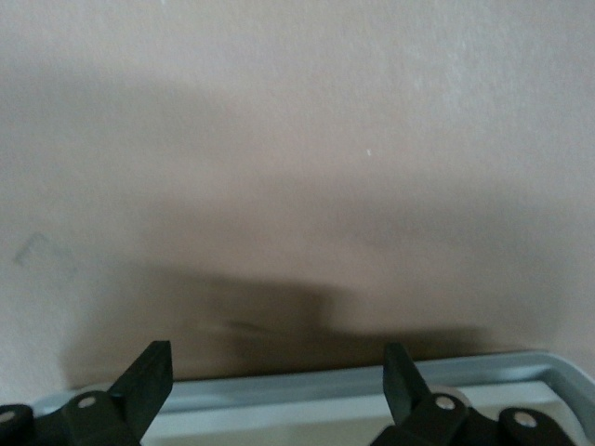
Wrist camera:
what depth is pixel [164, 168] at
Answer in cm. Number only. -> 15.2
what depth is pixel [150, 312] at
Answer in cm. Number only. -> 17.7
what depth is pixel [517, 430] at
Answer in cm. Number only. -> 9.3
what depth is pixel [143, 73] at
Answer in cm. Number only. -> 13.8
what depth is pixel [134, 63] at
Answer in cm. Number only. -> 13.7
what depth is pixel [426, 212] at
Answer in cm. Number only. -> 16.7
